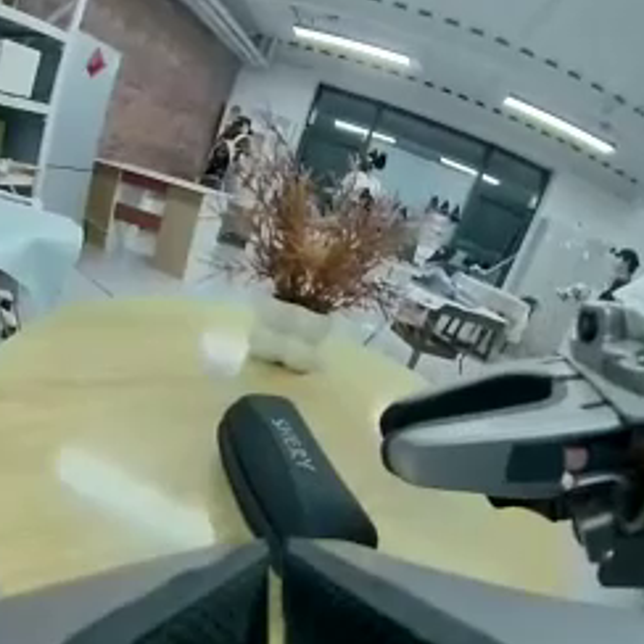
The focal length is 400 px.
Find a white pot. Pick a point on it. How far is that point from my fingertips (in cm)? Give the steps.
Where the fingertips would meet: at (300, 530), depth ≈ 11.0 cm
White pot: at (286, 333), depth ≈ 46.1 cm
Ahead = object depth − fingertip depth = 46.1 − 11.0 = 35.1 cm
Right of the fingertips ≈ 0.7 cm
Down from the fingertips ≈ -7.0 cm
Distance = √(ahead² + right² + down²) = √(35.1² + 0.7² + (-7.0)²) = 35.8 cm
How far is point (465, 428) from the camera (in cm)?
15.7
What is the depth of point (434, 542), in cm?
28.6
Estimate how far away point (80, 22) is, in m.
2.33
